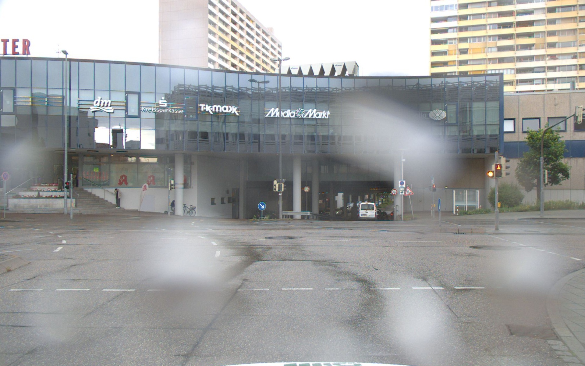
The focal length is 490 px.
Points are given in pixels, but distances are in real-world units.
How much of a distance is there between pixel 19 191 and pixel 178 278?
40382 millimetres

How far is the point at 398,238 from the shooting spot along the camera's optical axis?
17083 millimetres

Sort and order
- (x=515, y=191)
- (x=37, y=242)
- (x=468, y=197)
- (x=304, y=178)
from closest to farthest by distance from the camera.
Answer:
1. (x=37, y=242)
2. (x=515, y=191)
3. (x=468, y=197)
4. (x=304, y=178)

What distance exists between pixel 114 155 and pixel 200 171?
26.5 ft

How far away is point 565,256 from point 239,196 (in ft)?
159

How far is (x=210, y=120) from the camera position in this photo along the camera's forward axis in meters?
45.3

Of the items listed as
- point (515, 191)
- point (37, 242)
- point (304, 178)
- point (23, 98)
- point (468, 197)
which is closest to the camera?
point (37, 242)

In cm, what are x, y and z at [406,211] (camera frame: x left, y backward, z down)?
(-1157, -5189, 318)

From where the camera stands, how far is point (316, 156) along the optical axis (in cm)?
5594

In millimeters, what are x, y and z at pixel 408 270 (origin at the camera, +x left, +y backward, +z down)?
(-2197, -9690, 1697)

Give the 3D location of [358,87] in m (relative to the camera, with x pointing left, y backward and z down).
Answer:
(-5.74, -46.18, -8.28)

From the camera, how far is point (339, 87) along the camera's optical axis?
46229 mm

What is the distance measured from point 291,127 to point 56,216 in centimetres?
2089

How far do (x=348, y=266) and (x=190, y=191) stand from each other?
3898cm

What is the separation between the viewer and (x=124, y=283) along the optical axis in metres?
8.34

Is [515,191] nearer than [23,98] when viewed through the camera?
No

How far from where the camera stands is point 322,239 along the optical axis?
1704 cm

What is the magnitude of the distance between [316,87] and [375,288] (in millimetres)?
39149

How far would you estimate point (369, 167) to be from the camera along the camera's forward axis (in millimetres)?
55203

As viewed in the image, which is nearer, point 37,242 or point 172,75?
point 37,242

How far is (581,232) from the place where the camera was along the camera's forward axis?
19514 millimetres

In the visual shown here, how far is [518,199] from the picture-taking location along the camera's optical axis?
4439cm

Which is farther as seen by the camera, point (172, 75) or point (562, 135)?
point (562, 135)
